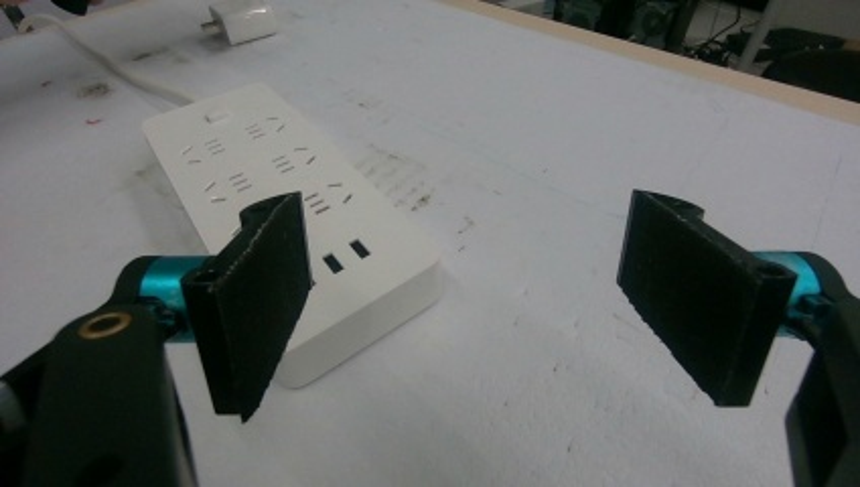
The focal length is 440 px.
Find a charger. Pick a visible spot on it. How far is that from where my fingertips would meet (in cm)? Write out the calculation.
Where the fingertips would meet: at (464, 268), depth: about 11.2 cm
Charger: at (242, 23), depth: about 42.5 cm
Forward = object depth - fingertip depth = 42.5 - 11.2 = 31.3 cm
Right of the fingertips: about -19.0 cm
Down from the fingertips: about -22.0 cm
Straight-line distance = sqrt(forward^2 + right^2 + down^2) = sqrt(31.3^2 + (-19.0)^2 + (-22.0)^2) = 42.7 cm
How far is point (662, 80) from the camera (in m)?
0.362
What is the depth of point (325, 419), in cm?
18.0
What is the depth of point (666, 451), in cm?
16.7
